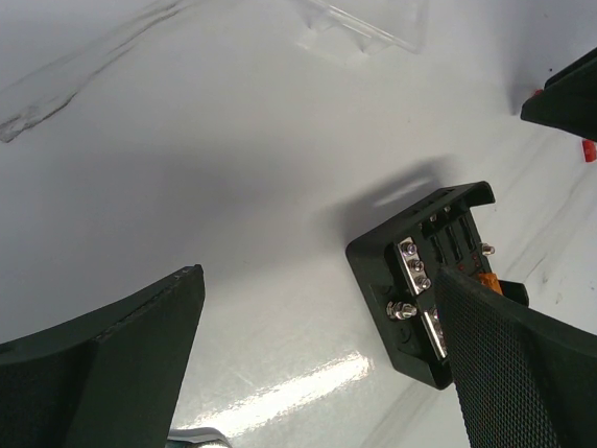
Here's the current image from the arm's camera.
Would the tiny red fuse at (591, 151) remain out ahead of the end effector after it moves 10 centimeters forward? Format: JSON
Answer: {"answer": true}
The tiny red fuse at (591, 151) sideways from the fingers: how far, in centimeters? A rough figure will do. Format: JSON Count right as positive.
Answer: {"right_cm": 23}
